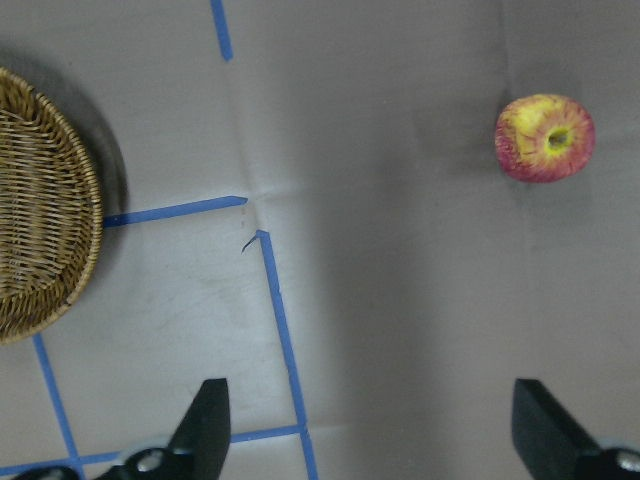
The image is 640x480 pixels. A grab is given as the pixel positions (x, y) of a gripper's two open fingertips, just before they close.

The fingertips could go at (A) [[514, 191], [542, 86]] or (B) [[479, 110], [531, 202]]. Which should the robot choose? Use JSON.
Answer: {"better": "A", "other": "slips"}

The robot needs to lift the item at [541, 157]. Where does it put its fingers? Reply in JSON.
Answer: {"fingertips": [[534, 83], [536, 194]]}

